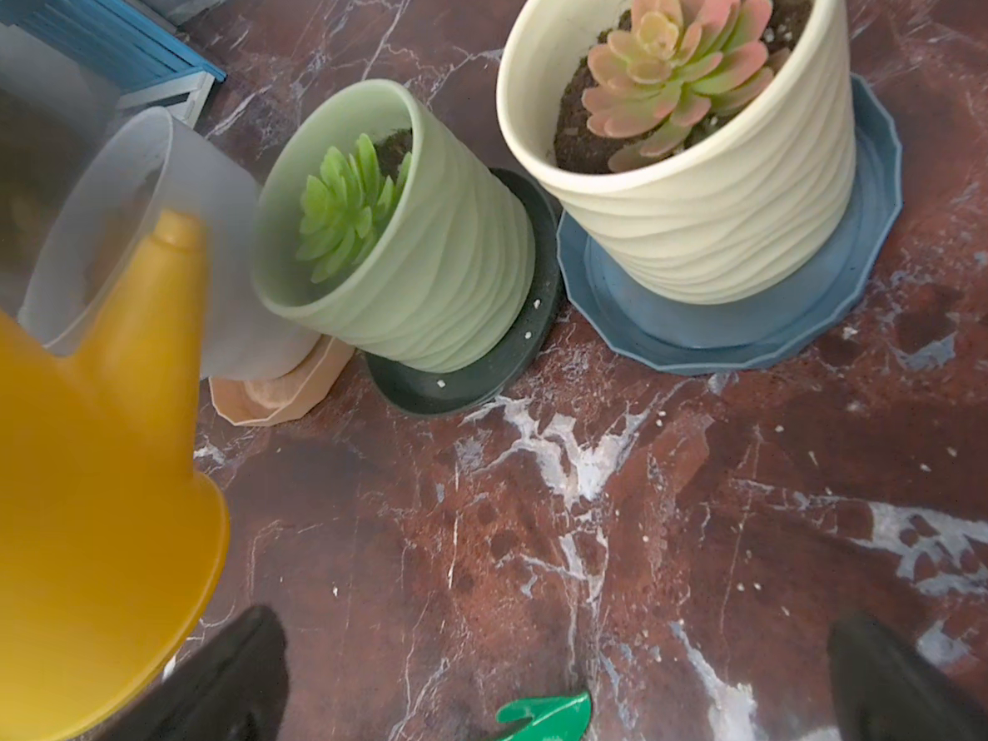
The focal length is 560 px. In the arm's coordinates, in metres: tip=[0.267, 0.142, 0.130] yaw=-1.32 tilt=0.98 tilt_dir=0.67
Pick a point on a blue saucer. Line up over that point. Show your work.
Blue saucer: at (752, 332)
Going straight down, the gripper lands at: (743, 601)
Offset right in the picture ~ 0.014 m
Offset up in the picture ~ 0.088 m
Picture right, in the arm's axes = (cos(yaw), sin(yaw)) = (cos(-1.32), sin(-1.32)) = (0.248, -0.969)
Picture up, in the arm's axes = (-sin(yaw), cos(yaw)) = (0.969, 0.248)
Move = offset right * picture right + offset up * picture up = 0.014 * (0.248, -0.969) + 0.088 * (0.969, 0.248) = (0.089, 0.008) m
Goal = tip + move = (0.267, 0.142) + (0.089, 0.008) = (0.356, 0.150) m
Length of the move = sqrt(0.089**2 + 0.008**2) = 0.089 m
Lined up already (within 0.02 m)? 0.089 >= 0.02, so no
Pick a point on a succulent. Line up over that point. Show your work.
Succulent: at (348, 200)
Going straight down, the gripper lands at: (743, 601)
Offset right in the picture ~ -0.122 m
Offset up in the picture ~ 0.139 m
Picture right, in the arm's axes = (cos(yaw), sin(yaw)) = (cos(-1.32), sin(-1.32)) = (0.248, -0.969)
Picture up, in the arm's axes = (-sin(yaw), cos(yaw)) = (0.969, 0.248)
Move = offset right * picture right + offset up * picture up = -0.122 * (0.248, -0.969) + 0.139 * (0.969, 0.248) = (0.104, 0.153) m
Goal = tip + move = (0.267, 0.142) + (0.104, 0.153) = (0.371, 0.295) m
Length of the move = sqrt(0.104**2 + 0.153**2) = 0.185 m
Lined up already (within 0.02 m)? 0.185 >= 0.02, so no
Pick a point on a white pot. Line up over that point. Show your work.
White pot: at (714, 221)
Going straight down, the gripper lands at: (743, 601)
Offset right in the picture ~ 0.020 m (measured parallel to the ground, though from here the point appears left of the landing spot)
Offset up in the picture ~ 0.096 m
Picture right, in the arm's axes = (cos(yaw), sin(yaw)) = (cos(-1.32), sin(-1.32)) = (0.248, -0.969)
Picture up, in the arm's axes = (-sin(yaw), cos(yaw)) = (0.969, 0.248)
Move = offset right * picture right + offset up * picture up = 0.020 * (0.248, -0.969) + 0.096 * (0.969, 0.248) = (0.098, 0.004) m
Goal = tip + move = (0.267, 0.142) + (0.098, 0.004) = (0.365, 0.146) m
Length of the move = sqrt(0.098**2 + 0.004**2) = 0.098 m
Lined up already (within 0.02 m)? 0.098 >= 0.02, so no
